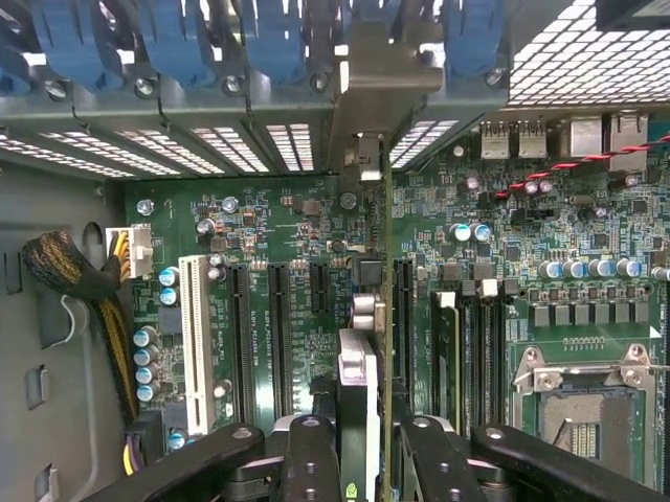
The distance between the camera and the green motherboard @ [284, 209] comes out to 20.5 cm.
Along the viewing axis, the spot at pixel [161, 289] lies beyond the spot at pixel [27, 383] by 6.0 cm.
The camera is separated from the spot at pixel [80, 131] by 10.8 cm.
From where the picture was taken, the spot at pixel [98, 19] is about 8.2 cm away.
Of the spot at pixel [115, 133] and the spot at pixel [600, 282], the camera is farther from the spot at pixel [600, 282].
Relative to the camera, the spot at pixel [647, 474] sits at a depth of 21.6 cm.
